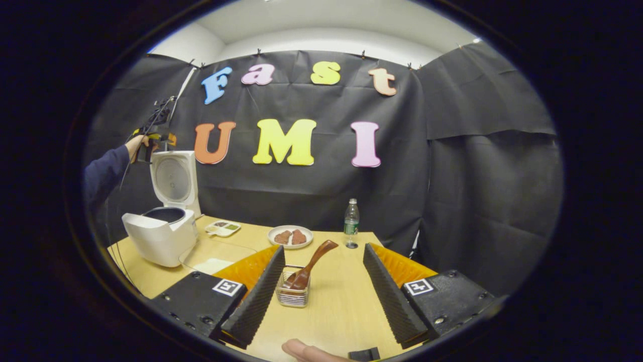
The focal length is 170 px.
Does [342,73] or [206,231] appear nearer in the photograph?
[206,231]

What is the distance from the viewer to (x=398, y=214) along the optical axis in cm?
87.5

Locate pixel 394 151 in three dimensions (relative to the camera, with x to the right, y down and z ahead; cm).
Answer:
(41.4, -20.8, 84.3)

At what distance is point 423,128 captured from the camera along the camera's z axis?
80.6cm

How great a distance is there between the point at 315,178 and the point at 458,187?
783mm

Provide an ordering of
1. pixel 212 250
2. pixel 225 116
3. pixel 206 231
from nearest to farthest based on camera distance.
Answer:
1. pixel 212 250
2. pixel 206 231
3. pixel 225 116

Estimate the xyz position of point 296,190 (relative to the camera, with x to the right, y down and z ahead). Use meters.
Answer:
(-0.140, 0.042, 0.849)

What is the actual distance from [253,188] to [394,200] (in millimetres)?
809

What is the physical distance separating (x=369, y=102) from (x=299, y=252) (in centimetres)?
96.6

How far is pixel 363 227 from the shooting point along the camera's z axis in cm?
88.7

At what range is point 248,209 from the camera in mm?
844

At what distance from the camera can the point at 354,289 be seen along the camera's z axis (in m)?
0.336

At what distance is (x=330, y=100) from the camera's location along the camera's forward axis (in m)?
0.828

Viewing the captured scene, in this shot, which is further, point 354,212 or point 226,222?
point 226,222

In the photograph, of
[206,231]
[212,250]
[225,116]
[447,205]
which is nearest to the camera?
[212,250]

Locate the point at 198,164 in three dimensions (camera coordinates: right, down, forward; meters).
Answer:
(-0.751, -0.129, 0.746)

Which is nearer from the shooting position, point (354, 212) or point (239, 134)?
point (354, 212)

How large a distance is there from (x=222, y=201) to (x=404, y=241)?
3.912ft

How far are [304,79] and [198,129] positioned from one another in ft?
2.481

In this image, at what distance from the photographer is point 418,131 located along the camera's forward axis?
81.2 centimetres

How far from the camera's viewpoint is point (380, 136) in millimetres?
821

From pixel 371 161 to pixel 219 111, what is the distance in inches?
38.88

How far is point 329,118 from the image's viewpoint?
83.8cm
